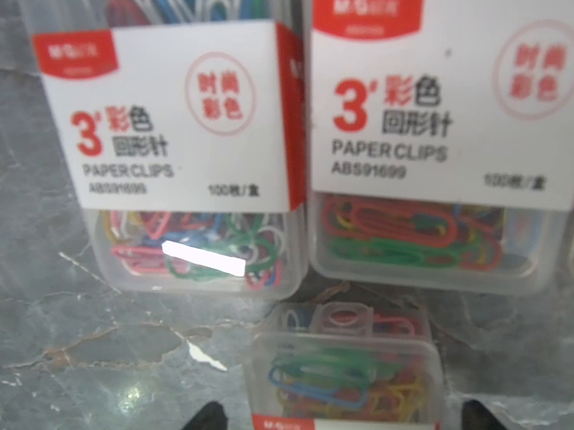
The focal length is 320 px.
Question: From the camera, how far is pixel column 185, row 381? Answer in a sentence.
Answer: The estimated depth of pixel column 185, row 381 from the camera is 0.128 m.

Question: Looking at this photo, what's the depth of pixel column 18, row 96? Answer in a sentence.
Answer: The camera is separated from pixel column 18, row 96 by 0.110 m.

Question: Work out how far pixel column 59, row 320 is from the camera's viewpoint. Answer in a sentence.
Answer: Along the camera's viewing axis, pixel column 59, row 320 is 0.137 m out.

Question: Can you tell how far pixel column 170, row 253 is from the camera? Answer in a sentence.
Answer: From the viewpoint of this photo, pixel column 170, row 253 is 0.081 m away.

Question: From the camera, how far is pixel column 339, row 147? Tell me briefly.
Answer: The depth at pixel column 339, row 147 is 0.060 m.

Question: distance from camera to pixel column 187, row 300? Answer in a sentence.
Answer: The z-distance from the camera to pixel column 187, row 300 is 0.116 m.

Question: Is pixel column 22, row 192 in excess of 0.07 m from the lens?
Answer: yes

